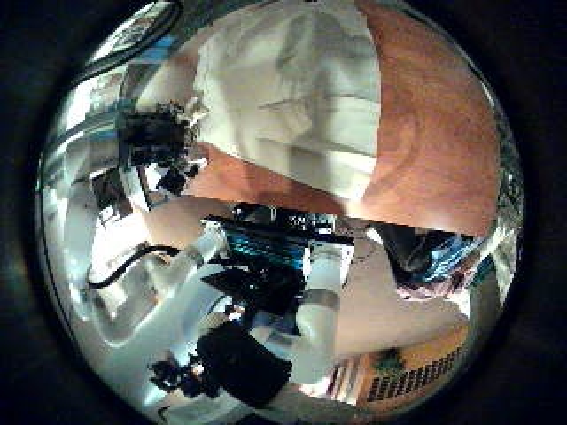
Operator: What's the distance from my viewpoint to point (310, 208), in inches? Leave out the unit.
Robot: 11.1
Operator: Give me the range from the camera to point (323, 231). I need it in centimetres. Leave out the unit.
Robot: 73.9
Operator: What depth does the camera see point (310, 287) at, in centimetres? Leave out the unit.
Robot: 29.1
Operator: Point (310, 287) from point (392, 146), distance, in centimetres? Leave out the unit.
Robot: 34.4
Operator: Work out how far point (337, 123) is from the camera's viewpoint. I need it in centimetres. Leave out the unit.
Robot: 19.0
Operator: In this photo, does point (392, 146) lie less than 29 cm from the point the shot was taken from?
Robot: Yes.
